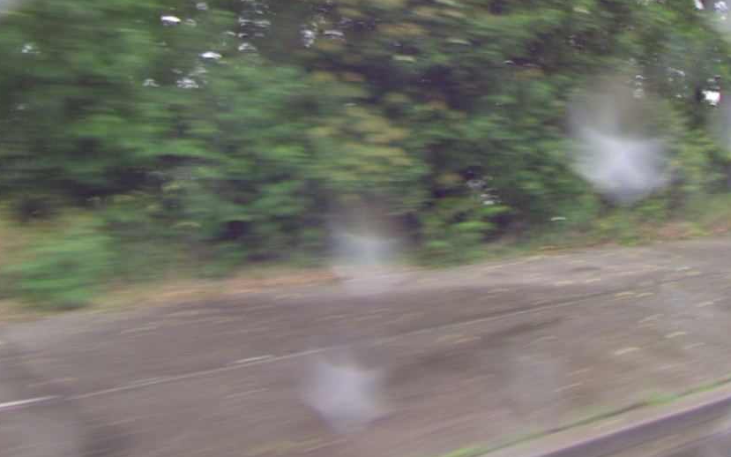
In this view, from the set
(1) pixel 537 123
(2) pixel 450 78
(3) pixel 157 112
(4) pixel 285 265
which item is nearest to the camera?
(3) pixel 157 112

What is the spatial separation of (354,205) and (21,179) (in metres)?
3.18

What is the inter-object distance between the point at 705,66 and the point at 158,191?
8.77 meters

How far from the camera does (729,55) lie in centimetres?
1304

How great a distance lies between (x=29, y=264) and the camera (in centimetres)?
676

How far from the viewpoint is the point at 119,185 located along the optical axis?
25.4 ft

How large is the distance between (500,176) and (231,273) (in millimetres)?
3341

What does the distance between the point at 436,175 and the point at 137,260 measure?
3561mm

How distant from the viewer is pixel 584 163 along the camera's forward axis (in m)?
9.99

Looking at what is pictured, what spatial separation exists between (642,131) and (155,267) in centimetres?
726

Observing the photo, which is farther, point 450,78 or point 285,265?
point 450,78

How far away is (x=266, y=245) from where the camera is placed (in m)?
8.23

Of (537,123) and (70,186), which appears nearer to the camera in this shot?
(70,186)

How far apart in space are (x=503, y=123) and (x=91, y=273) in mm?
4537

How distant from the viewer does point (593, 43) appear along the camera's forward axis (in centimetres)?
1025

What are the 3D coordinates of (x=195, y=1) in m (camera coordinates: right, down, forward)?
(-2.63, -3.37, 13.22)

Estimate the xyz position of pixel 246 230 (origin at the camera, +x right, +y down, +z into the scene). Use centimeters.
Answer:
(-112, 1, 825)

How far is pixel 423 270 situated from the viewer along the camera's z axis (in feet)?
29.0

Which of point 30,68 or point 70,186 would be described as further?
point 70,186

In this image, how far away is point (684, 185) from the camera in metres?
12.4

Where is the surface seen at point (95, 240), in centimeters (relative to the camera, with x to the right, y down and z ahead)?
(-209, 8, 677)

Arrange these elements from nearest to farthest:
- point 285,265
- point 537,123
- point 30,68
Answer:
point 30,68 → point 285,265 → point 537,123

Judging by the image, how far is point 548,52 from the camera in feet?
33.2
